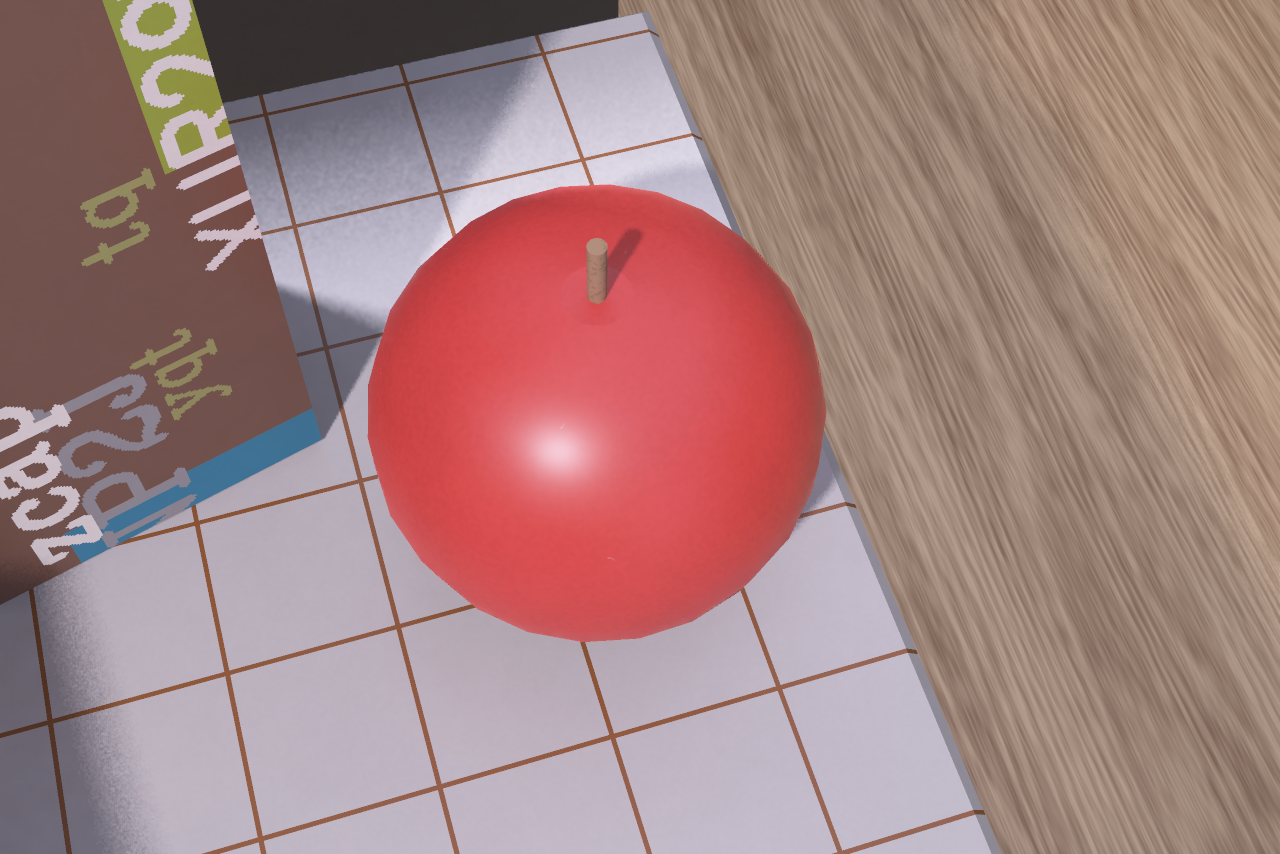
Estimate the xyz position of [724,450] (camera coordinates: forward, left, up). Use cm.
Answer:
(20.5, -1.0, -0.3)

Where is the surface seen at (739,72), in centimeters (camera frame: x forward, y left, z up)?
(144.3, -8.6, 30.8)

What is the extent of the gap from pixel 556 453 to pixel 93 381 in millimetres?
64

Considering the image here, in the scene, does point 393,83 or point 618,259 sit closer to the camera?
point 618,259

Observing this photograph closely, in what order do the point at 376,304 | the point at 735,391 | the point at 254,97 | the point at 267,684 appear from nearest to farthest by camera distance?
1. the point at 735,391
2. the point at 267,684
3. the point at 376,304
4. the point at 254,97

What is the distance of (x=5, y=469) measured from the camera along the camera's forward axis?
0.723 feet

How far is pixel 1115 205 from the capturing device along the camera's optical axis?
1.381 metres

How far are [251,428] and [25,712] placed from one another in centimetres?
5.1

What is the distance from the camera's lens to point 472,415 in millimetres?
203

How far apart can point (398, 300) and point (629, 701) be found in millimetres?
67

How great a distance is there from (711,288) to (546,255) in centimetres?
2.1

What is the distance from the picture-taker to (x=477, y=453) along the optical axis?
203mm

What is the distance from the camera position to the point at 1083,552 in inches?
48.10

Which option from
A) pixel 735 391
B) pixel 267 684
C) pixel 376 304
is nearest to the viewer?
pixel 735 391

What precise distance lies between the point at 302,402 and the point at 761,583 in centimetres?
7.4

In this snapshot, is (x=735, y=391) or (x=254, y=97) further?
(x=254, y=97)

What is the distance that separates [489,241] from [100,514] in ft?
0.244

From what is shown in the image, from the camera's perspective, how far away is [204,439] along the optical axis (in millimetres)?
241

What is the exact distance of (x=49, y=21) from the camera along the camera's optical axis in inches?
6.62

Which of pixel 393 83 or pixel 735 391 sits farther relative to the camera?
pixel 393 83

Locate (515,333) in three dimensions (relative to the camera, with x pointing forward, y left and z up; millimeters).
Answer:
(204, 15, 11)

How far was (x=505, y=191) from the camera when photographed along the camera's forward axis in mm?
285

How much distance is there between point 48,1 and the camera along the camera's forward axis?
0.545 ft
